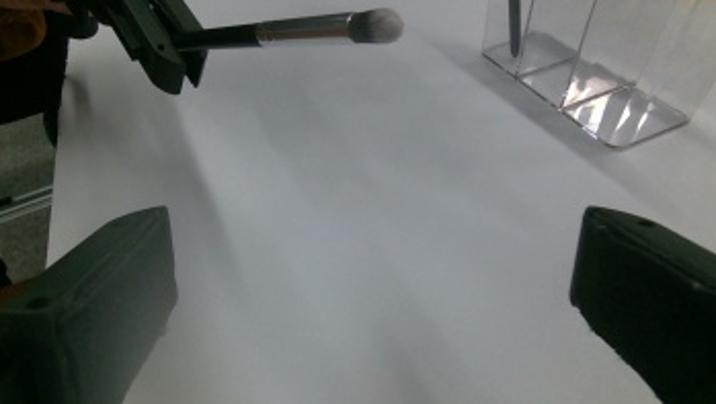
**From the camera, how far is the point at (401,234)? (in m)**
The point at (401,234) sits about 0.223 metres away.

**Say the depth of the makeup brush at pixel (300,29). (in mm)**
I'd say 119 millimetres.

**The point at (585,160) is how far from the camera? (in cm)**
The depth is 25.0 centimetres.

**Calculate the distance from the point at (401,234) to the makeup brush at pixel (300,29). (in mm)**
roughly 127 millimetres

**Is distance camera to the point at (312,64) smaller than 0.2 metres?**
no

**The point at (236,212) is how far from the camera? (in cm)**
24.0 centimetres or so.

